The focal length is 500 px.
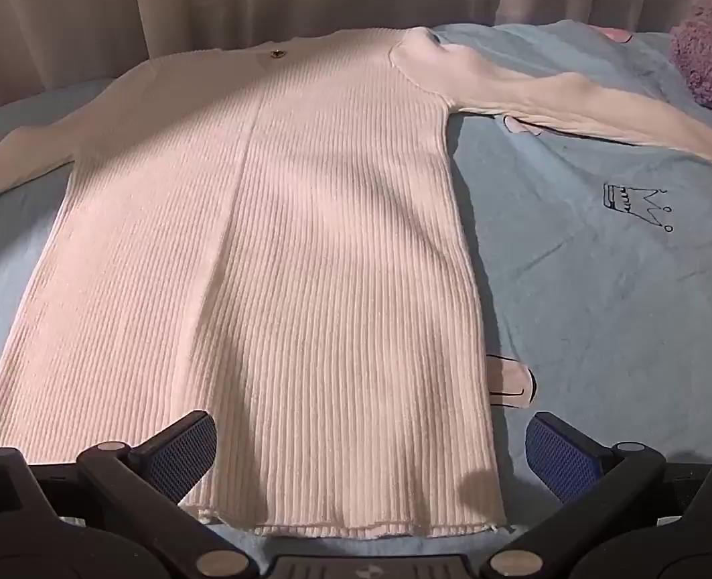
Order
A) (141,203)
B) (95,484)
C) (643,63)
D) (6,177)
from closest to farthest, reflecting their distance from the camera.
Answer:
(95,484), (141,203), (6,177), (643,63)

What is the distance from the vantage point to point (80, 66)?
59.2cm

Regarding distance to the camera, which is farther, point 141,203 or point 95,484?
point 141,203

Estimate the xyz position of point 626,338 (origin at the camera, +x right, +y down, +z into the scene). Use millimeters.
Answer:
(160, 28, 264)

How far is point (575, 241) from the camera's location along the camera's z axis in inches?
12.37

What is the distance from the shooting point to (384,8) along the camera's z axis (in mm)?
616

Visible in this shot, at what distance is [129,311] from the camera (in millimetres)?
301

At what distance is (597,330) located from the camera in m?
0.269

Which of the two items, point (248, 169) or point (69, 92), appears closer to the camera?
point (248, 169)

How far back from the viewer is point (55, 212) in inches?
15.25

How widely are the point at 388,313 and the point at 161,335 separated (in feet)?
0.454

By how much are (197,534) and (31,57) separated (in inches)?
30.12

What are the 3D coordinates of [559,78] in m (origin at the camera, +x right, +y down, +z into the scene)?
(0.200, -0.211, 0.433)

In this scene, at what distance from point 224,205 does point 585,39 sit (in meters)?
0.452

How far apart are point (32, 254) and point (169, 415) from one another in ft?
0.736

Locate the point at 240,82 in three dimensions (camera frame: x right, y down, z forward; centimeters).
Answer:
(-12.3, -21.9, 48.7)

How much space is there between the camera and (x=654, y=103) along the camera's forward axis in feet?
1.303

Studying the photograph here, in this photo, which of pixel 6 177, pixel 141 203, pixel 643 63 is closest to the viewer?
pixel 141 203

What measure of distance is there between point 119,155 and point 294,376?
304 millimetres

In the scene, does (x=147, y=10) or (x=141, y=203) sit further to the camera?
(x=147, y=10)

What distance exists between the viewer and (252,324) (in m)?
0.286

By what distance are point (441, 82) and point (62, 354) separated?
39.7 centimetres

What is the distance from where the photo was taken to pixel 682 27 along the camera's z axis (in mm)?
398
